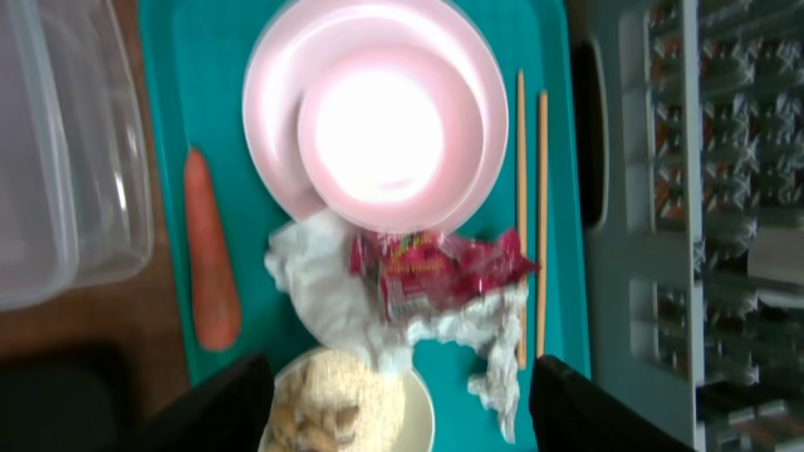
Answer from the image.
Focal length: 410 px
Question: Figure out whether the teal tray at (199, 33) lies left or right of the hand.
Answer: I'd say left.

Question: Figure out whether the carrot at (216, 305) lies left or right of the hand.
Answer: I'd say left.

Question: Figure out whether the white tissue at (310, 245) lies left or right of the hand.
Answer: I'd say left.

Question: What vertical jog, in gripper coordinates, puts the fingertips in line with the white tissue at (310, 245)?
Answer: In the gripper's frame, the vertical correction needed to align with the white tissue at (310, 245) is 55 mm down.

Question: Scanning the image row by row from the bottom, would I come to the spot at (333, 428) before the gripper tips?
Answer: Yes.

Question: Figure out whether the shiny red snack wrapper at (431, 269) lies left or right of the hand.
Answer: I'd say right.

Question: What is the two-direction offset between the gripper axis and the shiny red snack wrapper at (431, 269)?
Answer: Shift 20 mm to the right and 79 mm down.

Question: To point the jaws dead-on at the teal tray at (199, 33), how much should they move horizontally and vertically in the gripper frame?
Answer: To center the teal tray at (199, 33) on the tool axis, the gripper moves 135 mm to the left and 70 mm up.

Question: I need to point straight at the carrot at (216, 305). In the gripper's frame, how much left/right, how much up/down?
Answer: To line the gripper up with the carrot at (216, 305) in its own frame, it should move 116 mm to the left and 84 mm down.

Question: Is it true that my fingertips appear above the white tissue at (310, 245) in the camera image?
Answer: No.

